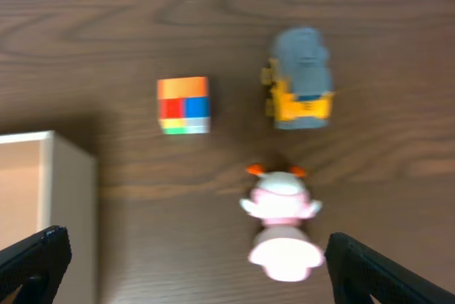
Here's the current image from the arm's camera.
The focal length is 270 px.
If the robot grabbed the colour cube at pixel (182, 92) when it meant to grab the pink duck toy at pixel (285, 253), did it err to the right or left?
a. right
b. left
b. left
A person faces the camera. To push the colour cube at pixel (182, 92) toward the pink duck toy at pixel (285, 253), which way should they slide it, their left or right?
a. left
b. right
a. left
